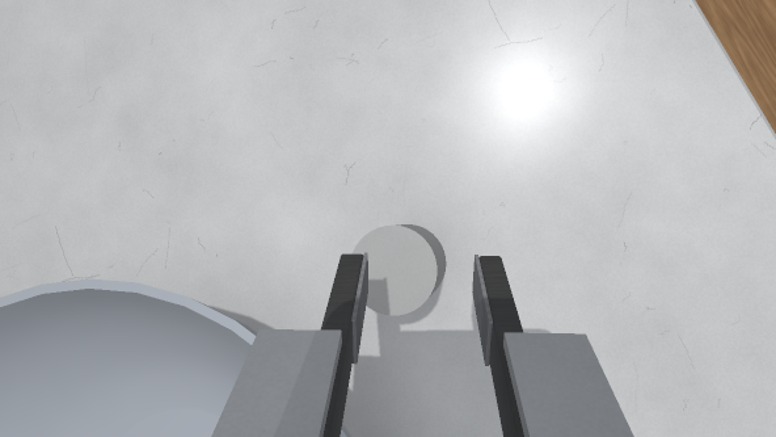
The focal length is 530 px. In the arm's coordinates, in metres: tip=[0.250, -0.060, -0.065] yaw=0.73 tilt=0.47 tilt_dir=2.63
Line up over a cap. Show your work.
Cap: pixel (401, 267)
Where the gripper would land: (435, 262)
Offset right in the image ≈ -0.011 m
Offset up in the image ≈ -0.002 m
Image right, in the arm's axes = (cos(yaw), sin(yaw)) = (cos(0.73), sin(0.73)) = (0.745, 0.667)
Image up, in the arm's axes = (-sin(yaw), cos(yaw)) = (-0.667, 0.745)
Move = offset right × image right + offset up × image up = -0.011 × (0.745, 0.667) + (-0.002) × (-0.667, 0.745) = (-0.007, -0.009) m
Target = tip + move = (0.250, -0.060) + (-0.007, -0.009) = (0.243, -0.069) m
Distance to move = √((-0.007)² + (-0.009)²) = 0.011 m
Lined up to begin with (within 0.02 m)? 0.011 < 0.02, so yes
